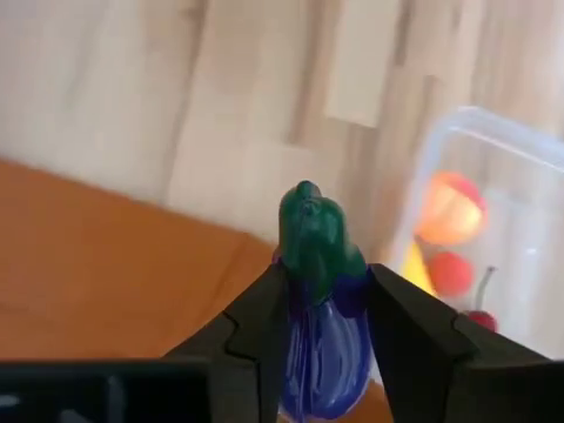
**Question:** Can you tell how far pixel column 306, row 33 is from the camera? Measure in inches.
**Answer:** 10.8

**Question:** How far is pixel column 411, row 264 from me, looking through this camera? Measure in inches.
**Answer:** 9.7

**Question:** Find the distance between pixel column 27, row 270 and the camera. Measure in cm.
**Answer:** 23.6

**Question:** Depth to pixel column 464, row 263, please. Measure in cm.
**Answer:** 25.8

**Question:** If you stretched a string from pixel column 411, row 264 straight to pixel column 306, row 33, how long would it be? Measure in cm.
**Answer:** 18.0

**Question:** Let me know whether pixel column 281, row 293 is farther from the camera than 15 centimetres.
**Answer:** nope

